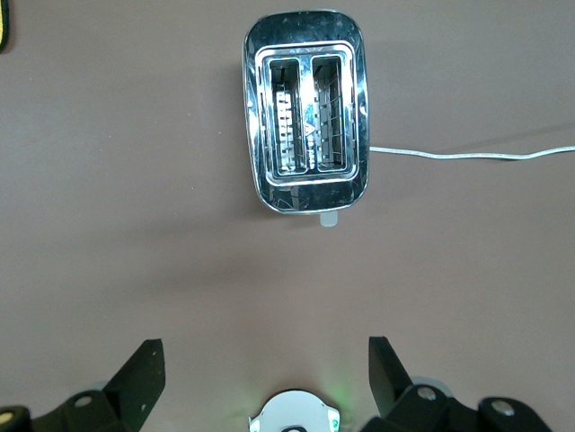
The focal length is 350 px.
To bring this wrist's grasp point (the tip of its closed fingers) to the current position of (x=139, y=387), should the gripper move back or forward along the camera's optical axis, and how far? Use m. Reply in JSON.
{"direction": "back", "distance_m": 0.038}

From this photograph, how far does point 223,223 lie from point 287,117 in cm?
22.9

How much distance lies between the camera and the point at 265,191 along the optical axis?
1.493ft

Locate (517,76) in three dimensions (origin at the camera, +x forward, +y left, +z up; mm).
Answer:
(611, -405, 251)

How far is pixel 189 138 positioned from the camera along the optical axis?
0.61 m

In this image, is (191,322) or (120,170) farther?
(191,322)

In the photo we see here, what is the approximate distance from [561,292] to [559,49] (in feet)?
1.52

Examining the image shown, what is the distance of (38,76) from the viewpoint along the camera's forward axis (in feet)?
1.91

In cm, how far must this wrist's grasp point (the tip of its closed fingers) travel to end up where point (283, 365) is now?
59.4

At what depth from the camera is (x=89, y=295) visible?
2.168ft

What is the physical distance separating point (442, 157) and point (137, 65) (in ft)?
1.83

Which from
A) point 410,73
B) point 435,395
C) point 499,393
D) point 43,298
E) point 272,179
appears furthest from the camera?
point 499,393

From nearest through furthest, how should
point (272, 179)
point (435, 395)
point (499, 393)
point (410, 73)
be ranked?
point (435, 395) < point (272, 179) < point (410, 73) < point (499, 393)

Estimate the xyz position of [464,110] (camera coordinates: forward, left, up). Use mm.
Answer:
(619, -315, 192)

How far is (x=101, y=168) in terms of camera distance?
2.016ft

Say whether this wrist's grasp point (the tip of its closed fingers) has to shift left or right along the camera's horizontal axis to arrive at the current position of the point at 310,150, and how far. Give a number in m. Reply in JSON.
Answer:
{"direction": "right", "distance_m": 0.037}

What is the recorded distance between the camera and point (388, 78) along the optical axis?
604mm

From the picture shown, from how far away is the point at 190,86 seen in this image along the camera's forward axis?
0.59 meters

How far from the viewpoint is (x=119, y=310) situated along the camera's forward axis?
669 millimetres

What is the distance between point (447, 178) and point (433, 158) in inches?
1.86

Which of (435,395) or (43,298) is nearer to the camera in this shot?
(435,395)

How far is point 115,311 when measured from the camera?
2.196ft

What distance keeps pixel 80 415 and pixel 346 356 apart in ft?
2.21

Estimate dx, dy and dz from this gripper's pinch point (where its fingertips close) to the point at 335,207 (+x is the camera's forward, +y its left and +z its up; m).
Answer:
(0.300, -0.072, 0.073)

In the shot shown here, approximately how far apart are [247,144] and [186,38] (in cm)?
20.1

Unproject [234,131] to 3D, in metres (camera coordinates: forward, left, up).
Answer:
(0.612, 0.096, 0.151)

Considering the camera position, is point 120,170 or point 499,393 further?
point 499,393
